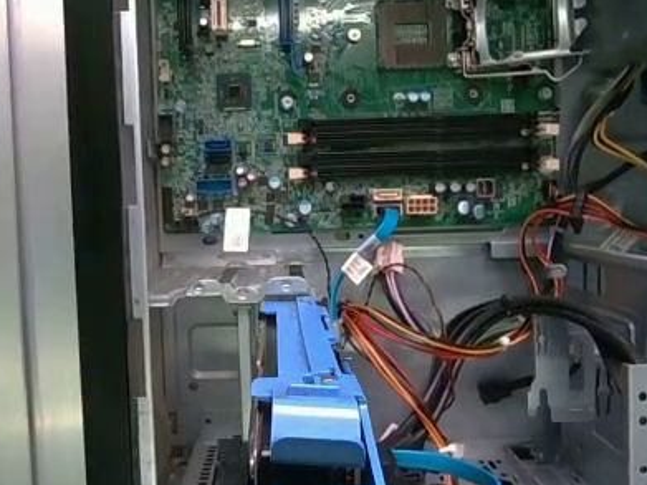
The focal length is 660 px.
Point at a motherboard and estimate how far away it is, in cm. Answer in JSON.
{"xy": [361, 12], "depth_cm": 40.0}
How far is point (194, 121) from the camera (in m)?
0.404
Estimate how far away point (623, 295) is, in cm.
32.7
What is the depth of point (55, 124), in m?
0.428
